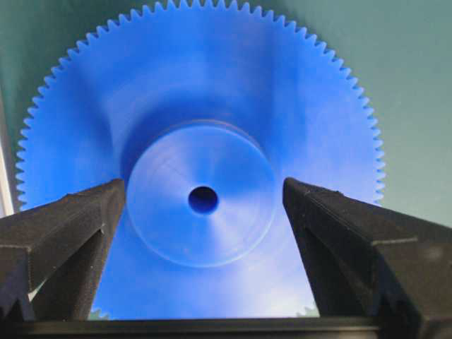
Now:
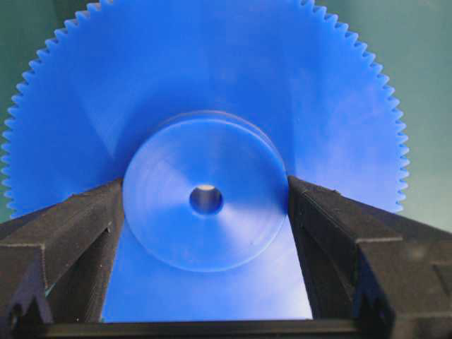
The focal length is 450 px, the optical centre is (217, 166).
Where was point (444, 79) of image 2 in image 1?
out of view
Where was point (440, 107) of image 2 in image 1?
out of view
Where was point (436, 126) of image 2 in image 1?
out of view
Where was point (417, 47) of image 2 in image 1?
out of view
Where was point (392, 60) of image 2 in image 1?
out of view
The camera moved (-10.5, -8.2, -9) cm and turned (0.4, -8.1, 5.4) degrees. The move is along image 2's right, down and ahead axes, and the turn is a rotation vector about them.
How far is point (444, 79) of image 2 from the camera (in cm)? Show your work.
In image 1: out of view, so can't triangulate
Estimated depth ≈ 25.0 cm
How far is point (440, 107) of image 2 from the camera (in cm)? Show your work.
In image 1: out of view, so can't triangulate
Estimated depth ≈ 25.5 cm
